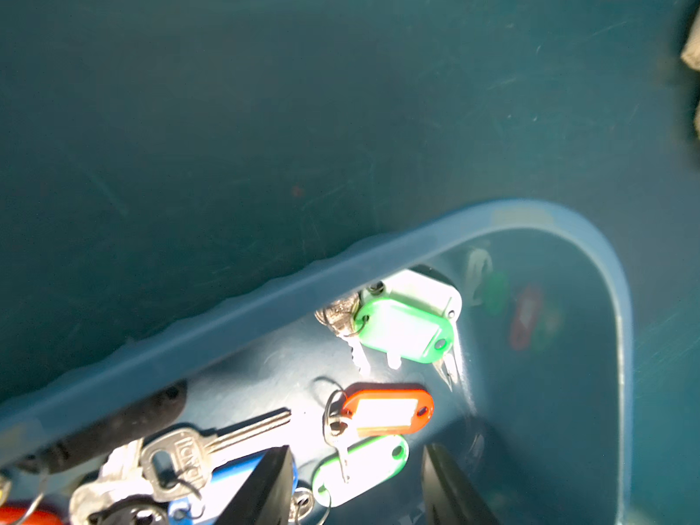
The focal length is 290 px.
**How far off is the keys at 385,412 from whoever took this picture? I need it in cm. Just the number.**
13.5

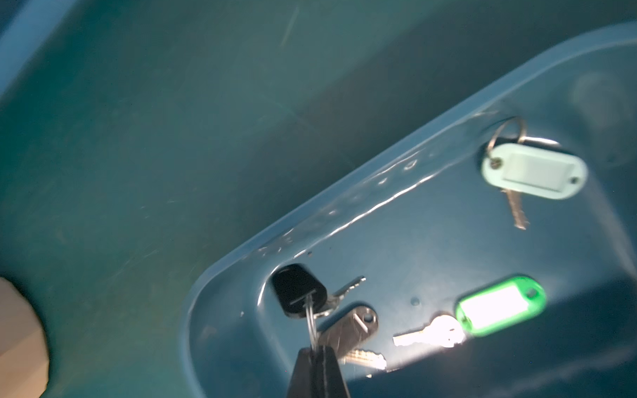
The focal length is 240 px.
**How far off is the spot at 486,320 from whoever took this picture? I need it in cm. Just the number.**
14.1

